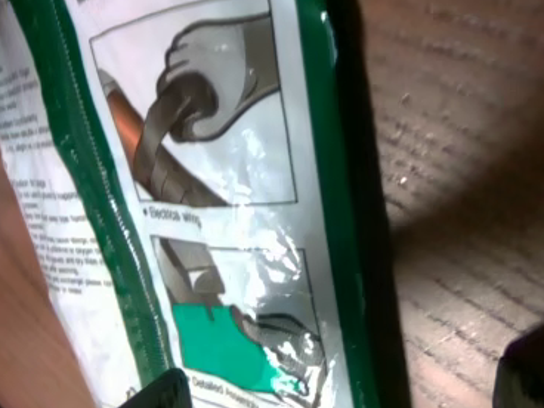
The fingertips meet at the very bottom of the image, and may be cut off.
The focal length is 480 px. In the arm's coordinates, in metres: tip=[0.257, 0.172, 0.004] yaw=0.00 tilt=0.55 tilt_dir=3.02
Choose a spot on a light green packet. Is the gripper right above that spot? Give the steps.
Light green packet: pixel (155, 67)
Spot straight below the gripper: (351, 385)
Error right in the image ≈ -0.044 m
Error up in the image ≈ 0.062 m
Image right, in the arm's axes = (cos(yaw), sin(yaw)) = (cos(0.00), sin(0.00)) = (1.000, 0.000)
Image up, in the arm's axes = (-sin(yaw), cos(yaw)) = (0.000, 1.000)
Move = error right * image right + error up * image up = -0.044 * (1.000, 0.000) + 0.062 * (0.000, 1.000) = (-0.044, 0.062) m
Target = tip + move = (0.257, 0.172) + (-0.044, 0.062) = (0.213, 0.234) m
Length of the move = sqrt((-0.044)^2 + 0.062^2) = 0.076 m
Lined up (within 0.02 m)? 0.076 >= 0.02, so no
